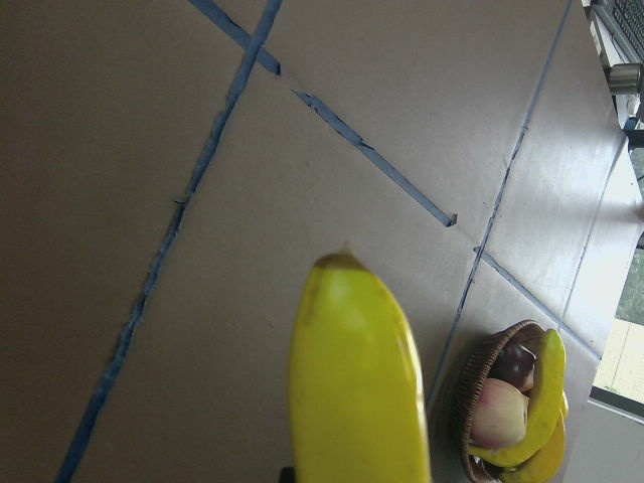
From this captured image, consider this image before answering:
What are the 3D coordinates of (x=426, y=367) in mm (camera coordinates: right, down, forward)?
(109, 130, 493)

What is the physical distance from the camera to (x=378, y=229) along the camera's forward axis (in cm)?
40.4

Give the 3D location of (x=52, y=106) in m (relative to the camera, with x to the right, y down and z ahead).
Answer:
(-0.129, -0.066, 0.223)

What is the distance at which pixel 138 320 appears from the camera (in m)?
0.270

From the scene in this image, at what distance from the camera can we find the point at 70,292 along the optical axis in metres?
0.243

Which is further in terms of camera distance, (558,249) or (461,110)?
(558,249)

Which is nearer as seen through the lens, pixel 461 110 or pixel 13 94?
pixel 13 94

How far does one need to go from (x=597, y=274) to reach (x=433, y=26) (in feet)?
2.100

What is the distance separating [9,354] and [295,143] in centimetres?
20.8

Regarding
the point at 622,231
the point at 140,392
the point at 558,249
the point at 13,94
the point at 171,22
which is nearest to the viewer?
the point at 13,94

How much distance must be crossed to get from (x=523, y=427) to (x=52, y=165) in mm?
518

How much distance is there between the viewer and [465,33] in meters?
0.443

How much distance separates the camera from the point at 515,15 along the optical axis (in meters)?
0.500

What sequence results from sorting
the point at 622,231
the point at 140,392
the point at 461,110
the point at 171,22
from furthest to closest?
the point at 622,231 > the point at 461,110 > the point at 140,392 > the point at 171,22

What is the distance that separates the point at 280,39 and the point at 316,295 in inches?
8.07

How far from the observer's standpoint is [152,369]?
0.922 ft

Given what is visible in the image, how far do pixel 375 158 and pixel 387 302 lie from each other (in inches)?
9.15

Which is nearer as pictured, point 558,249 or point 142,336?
point 142,336

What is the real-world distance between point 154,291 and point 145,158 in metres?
0.077

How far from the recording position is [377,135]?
38.3 cm

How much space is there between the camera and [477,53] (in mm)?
463

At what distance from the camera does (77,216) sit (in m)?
0.240

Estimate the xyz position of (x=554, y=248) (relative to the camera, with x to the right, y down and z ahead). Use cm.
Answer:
(33.9, 0.6, 68.3)
